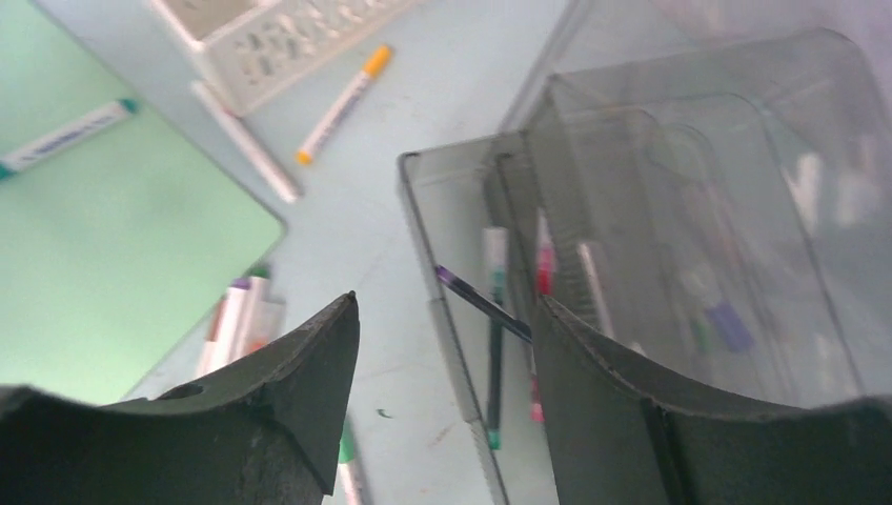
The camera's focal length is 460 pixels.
Does the green sheet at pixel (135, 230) appear on the right-hand side relative to the gripper?
No.

find the forward offset of the white teal-capped marker at pixel (116, 110) from the fingertips along the gripper's axis
[millimeters]
214

Guess how far the green sheet is from the lens. [millimeters]
333

Relative to the gripper, how far over to the left or right is the white teal-capped marker at pixel (116, 110)? [millimeters]
left 248

